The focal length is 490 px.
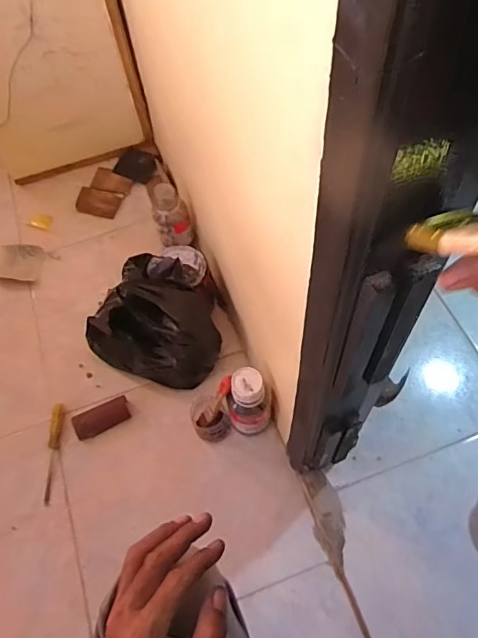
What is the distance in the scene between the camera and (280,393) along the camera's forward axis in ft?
2.838

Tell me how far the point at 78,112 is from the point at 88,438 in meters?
0.753

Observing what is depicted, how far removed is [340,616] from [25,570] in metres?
0.503

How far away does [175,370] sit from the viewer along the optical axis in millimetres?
867

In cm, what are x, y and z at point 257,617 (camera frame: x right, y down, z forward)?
(2.8, 44.7, 73.4)

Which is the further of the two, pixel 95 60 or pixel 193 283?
pixel 95 60

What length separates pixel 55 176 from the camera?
1.263 meters

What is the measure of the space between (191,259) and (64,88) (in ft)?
1.629

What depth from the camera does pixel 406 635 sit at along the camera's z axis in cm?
70.7

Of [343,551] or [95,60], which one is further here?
[95,60]

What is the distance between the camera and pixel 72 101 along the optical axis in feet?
3.605

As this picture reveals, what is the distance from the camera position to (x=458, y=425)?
33.36 inches

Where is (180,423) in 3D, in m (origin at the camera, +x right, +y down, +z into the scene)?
(-0.103, 0.186, 0.868)

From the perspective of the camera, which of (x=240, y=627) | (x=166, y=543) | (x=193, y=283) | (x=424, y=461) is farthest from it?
(x=193, y=283)

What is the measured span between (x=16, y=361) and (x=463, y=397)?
2.862ft

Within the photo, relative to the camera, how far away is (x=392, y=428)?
0.854m

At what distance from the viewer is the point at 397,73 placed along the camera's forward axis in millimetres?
211

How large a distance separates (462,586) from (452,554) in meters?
0.043

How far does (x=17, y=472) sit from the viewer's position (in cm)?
86.8

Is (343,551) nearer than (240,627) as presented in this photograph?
No

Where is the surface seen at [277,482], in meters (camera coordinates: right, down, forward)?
(0.066, 0.279, 0.836)

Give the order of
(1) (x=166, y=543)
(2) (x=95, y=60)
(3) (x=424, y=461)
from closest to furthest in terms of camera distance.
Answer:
1. (1) (x=166, y=543)
2. (3) (x=424, y=461)
3. (2) (x=95, y=60)

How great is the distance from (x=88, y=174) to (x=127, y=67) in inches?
11.35
